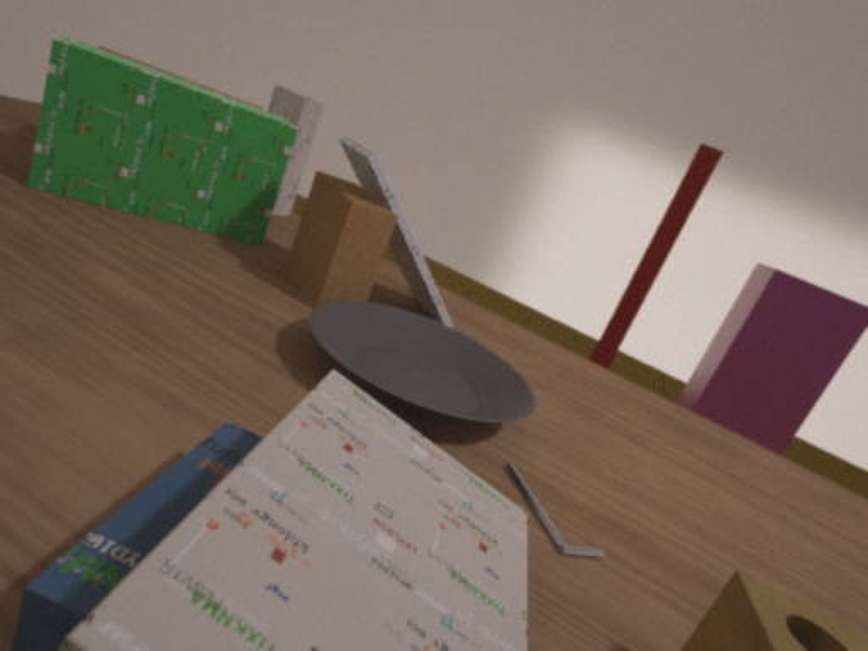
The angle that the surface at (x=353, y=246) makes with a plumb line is 0 degrees.
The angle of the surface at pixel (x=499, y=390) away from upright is 57 degrees.
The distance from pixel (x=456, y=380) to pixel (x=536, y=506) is 5.3 in.
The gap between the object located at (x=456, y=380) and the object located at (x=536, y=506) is 0.9 in.
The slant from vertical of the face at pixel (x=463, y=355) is 57 degrees.
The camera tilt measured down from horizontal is 17 degrees.
